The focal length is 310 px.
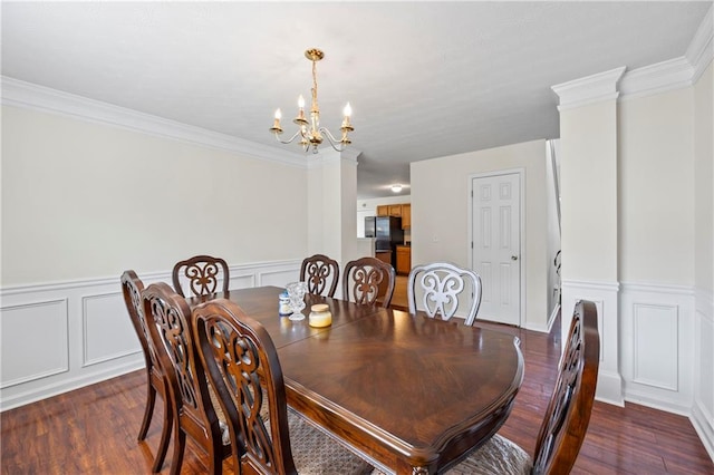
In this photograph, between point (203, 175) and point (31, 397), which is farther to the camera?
point (203, 175)

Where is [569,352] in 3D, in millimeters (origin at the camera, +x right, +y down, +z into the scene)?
(640, 348, 946)

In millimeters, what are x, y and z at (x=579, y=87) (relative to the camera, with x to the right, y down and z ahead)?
(1587, -1070, 2240)

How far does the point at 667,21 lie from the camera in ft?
5.27

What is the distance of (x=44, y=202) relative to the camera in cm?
237

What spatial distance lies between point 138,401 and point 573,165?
3.63 meters

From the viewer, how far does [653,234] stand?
216cm

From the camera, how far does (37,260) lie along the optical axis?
7.68ft

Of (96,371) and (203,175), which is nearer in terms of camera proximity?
(96,371)

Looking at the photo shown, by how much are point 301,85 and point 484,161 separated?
2736mm

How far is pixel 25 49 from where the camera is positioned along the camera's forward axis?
1.81m

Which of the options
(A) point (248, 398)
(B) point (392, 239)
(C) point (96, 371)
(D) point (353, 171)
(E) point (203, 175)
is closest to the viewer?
(A) point (248, 398)

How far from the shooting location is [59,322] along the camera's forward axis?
243cm

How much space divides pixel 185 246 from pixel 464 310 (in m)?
3.52

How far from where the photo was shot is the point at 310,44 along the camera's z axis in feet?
5.74

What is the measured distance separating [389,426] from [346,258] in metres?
3.43

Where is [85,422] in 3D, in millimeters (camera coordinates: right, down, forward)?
(-1755, 1193, 2029)

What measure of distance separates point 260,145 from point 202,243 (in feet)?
4.40

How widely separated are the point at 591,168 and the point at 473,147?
5.92 ft

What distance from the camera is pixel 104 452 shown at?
5.74 feet

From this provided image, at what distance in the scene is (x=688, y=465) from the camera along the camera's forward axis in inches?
63.9

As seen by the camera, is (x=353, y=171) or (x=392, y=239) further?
(x=392, y=239)

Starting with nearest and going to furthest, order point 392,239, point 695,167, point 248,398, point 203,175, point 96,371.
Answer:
point 248,398 < point 695,167 < point 96,371 < point 203,175 < point 392,239
